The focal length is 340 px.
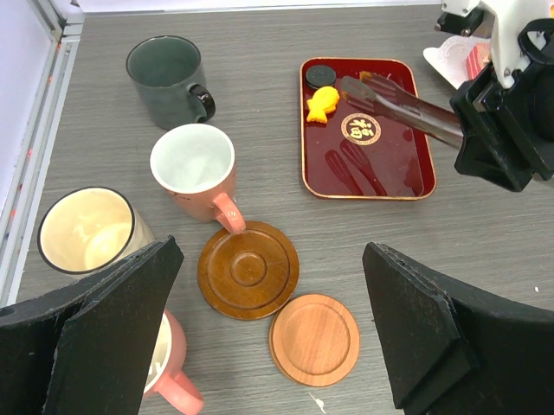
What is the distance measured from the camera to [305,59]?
53.3 centimetres

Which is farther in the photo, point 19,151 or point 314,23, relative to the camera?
point 314,23

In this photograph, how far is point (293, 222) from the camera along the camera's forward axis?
1.348ft

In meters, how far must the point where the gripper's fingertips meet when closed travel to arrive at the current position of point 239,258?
0.23

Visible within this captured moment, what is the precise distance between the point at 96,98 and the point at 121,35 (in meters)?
0.14

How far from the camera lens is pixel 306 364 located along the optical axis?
33.2 centimetres

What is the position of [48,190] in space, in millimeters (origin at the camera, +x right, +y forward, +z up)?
(-288, 424, 24)

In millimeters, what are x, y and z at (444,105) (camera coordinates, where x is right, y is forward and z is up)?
(246, 499, 154)

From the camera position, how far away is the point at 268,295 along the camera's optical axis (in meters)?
0.35

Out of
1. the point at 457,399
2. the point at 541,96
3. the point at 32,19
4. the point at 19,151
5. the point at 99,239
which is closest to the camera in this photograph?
the point at 457,399

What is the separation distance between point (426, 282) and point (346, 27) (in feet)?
1.91

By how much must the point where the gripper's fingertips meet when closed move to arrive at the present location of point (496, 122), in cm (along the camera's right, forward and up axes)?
(16.4, 9.8, 8.2)

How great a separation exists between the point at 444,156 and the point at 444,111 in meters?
0.15

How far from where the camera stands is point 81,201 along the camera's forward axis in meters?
0.33

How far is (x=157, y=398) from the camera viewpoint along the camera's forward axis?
1.076 ft

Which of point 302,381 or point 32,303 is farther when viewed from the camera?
point 302,381

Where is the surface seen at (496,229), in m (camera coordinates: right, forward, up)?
(0.268, 0.413, -0.025)

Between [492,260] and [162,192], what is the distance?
40.7cm

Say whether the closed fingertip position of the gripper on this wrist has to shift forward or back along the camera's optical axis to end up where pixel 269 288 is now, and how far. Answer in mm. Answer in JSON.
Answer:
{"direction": "forward", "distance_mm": 208}

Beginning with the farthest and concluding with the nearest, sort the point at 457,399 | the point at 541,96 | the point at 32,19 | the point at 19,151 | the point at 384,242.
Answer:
the point at 32,19 → the point at 19,151 → the point at 384,242 → the point at 541,96 → the point at 457,399

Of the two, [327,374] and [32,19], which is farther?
[32,19]

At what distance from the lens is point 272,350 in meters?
0.34

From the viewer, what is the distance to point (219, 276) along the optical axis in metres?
0.36

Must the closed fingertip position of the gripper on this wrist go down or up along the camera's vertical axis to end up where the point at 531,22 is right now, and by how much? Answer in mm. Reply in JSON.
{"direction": "up", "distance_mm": 135}

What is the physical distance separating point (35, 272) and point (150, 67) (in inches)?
11.16

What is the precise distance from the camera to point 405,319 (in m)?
0.10
